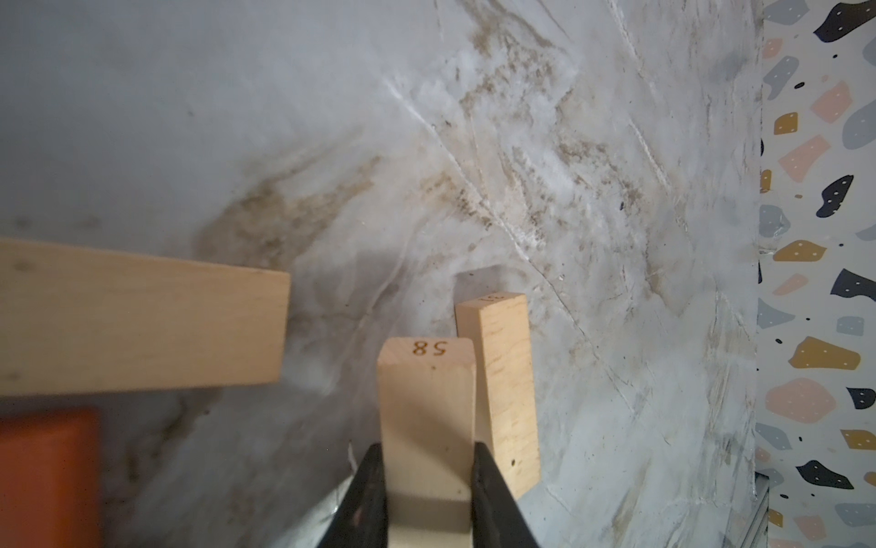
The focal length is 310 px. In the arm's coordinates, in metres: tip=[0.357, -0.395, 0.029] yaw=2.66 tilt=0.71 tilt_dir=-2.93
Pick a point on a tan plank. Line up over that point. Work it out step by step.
Tan plank: at (427, 389)
Going straight down, the gripper lands at: (431, 466)
Gap right in the picture ≈ -0.010 m
Gap up in the picture ≈ 0.028 m
Picture right, in the arm's axes = (cos(yaw), sin(yaw)) = (cos(2.66), sin(2.66)) = (-0.886, 0.463)
Picture up, in the arm's axes = (-sin(yaw), cos(yaw)) = (-0.463, -0.886)
Move = gap right × picture right + gap up × picture up = -0.010 × (-0.886, 0.463) + 0.028 × (-0.463, -0.886) = (-0.004, -0.029) m
New position = tip + move = (0.357, -0.395) + (-0.004, -0.029) = (0.353, -0.424) m
Length of the move = √((-0.004)² + (-0.029)²) = 0.029 m
Lined up before the move (within 0.02 m)? 0.029 ≥ 0.02, so no
